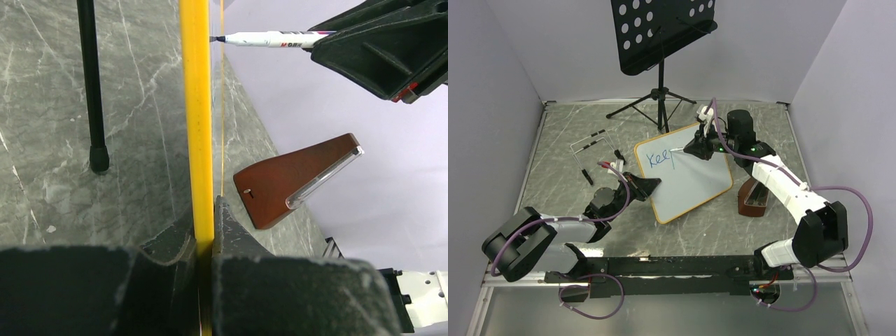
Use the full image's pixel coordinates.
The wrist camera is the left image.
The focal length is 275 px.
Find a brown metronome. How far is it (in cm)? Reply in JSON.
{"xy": [297, 182], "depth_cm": 42.5}
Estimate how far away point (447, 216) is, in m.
0.599
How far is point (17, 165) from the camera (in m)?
0.226
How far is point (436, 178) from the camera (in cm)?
59.9
